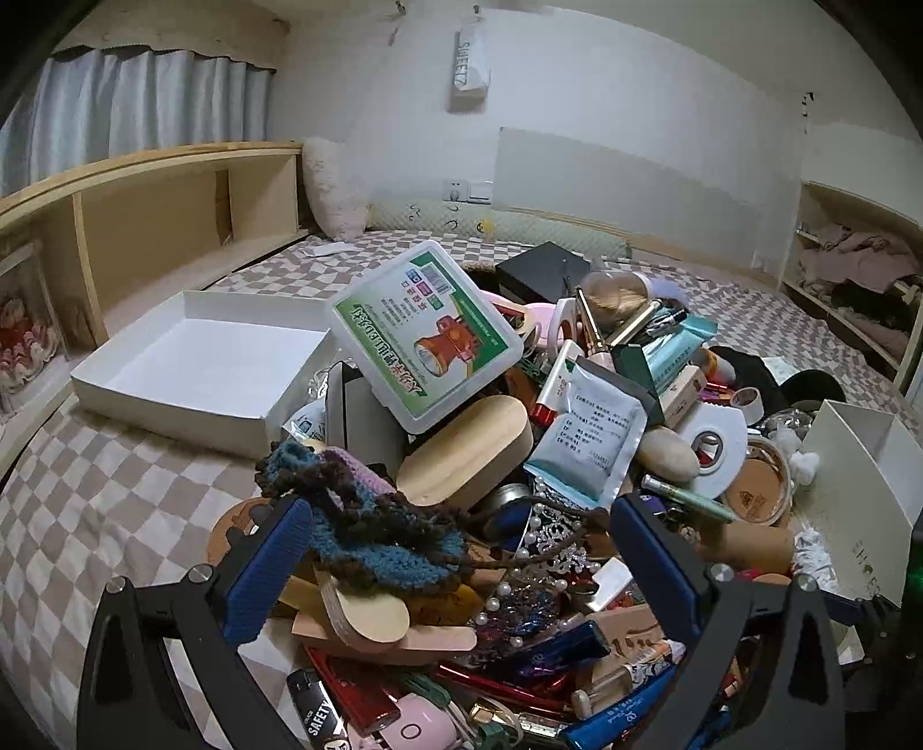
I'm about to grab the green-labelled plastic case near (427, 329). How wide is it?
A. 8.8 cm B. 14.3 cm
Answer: A.
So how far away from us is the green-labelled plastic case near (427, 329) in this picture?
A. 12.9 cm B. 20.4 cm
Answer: B.
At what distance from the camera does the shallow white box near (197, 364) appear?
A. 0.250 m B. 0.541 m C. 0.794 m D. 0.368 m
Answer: D.
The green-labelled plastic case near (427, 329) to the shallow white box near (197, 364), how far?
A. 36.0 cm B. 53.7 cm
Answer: A.
